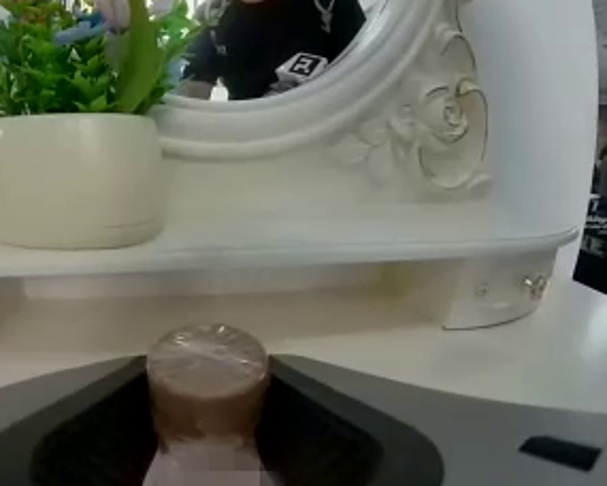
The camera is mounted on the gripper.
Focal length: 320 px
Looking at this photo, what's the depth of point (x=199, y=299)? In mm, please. 299 millimetres.
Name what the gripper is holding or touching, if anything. Apparently a bottle with a brown cap
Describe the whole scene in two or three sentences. A white vanity-style piece of furniture with a shelf and an ornate mirror frame fills most of the view, with a potted plant on the left. The mirror reflects part of a person in dark clothing. In the foreground, a bottle-like object with a brown cap sits between the dark gripper parts.
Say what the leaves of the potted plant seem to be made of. Probably plastic or fabric
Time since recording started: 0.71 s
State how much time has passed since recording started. 0.71 s
